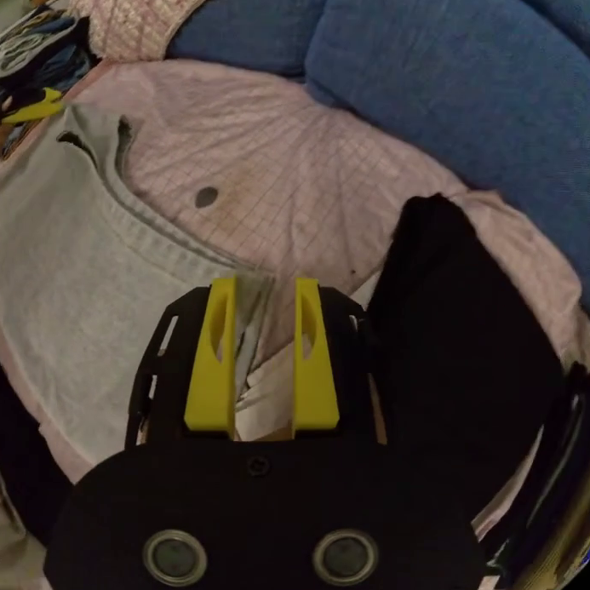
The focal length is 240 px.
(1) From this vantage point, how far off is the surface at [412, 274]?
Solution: ~251 millimetres
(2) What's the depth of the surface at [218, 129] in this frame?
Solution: ~333 millimetres
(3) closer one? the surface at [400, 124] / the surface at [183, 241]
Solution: The surface at [183, 241]
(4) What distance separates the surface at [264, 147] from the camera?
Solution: ~326 millimetres
